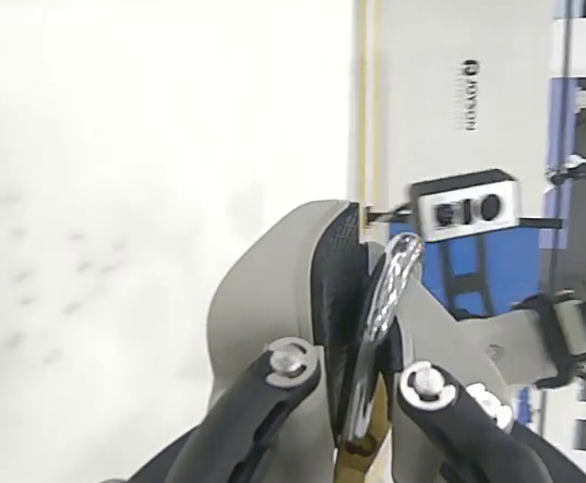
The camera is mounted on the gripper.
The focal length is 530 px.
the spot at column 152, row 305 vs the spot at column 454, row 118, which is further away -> the spot at column 454, row 118
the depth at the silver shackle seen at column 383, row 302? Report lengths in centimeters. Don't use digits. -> eleven centimetres
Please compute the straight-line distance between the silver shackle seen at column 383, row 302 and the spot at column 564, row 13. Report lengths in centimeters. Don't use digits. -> two hundred ninety-one centimetres
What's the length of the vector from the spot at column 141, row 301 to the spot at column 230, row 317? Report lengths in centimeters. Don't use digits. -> twenty centimetres
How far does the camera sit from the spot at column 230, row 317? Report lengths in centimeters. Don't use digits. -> ten centimetres
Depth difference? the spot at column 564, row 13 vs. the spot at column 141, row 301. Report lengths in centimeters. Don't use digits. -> two hundred fifteen centimetres
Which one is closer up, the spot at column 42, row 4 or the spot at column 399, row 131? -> the spot at column 42, row 4
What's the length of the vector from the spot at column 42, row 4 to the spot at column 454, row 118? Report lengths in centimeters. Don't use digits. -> two hundred seventy-three centimetres
